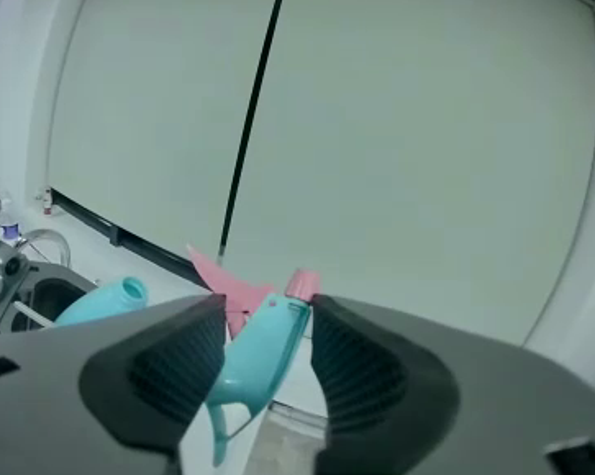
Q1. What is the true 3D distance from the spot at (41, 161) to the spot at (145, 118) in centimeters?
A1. 130.2

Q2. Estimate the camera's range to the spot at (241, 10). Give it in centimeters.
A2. 88.4

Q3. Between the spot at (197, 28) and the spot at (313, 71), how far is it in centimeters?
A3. 72.0

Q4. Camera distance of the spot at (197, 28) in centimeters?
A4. 94.3

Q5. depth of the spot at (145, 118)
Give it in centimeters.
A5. 115.5

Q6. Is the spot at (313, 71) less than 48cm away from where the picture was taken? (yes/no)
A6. no

